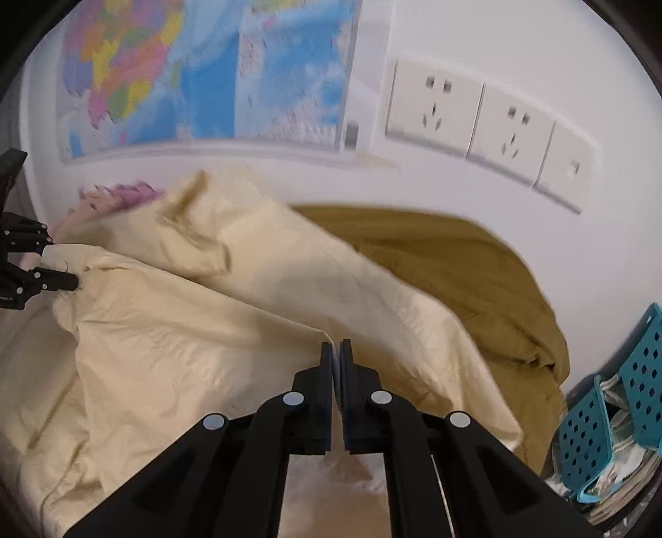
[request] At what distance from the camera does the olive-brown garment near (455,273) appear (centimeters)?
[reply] 20.7
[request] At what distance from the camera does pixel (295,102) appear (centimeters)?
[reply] 19.0
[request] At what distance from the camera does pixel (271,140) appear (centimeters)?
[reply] 22.1
